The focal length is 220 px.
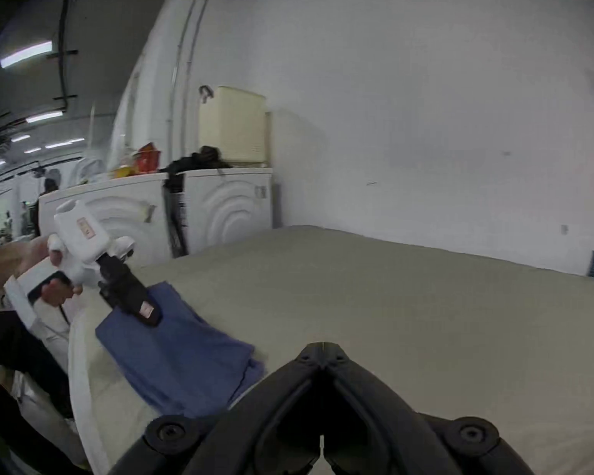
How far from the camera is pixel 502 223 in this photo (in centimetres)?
65.0

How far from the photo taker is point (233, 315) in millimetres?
421

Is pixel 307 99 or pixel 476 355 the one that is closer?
pixel 476 355

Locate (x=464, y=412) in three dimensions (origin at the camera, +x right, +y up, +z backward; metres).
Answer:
(0.196, -0.215, -0.151)

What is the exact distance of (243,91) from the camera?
1.101 metres

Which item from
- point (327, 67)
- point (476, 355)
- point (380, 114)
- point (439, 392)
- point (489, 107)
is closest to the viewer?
point (439, 392)

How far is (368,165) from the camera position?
3.393 ft

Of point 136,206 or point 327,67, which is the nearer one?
point 136,206

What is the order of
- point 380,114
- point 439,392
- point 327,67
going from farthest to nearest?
point 327,67 → point 380,114 → point 439,392

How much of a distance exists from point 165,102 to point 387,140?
5.619 feet

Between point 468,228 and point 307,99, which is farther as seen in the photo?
point 307,99

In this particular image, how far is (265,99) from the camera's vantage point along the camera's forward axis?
1234mm

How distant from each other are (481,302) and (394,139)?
2.731 feet

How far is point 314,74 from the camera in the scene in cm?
110.7

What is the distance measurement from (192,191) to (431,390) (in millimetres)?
1031

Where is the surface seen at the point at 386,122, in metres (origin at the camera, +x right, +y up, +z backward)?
(0.421, 0.572, -0.918)

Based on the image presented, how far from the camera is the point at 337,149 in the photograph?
112.5 centimetres

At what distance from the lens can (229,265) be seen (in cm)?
69.4

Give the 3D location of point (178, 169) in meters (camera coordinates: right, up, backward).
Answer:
(-0.585, 0.333, -0.946)

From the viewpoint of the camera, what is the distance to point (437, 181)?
0.824 m

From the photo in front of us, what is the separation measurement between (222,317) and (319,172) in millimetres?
1022

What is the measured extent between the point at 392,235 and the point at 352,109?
0.705 metres

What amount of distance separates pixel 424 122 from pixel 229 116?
99.9cm
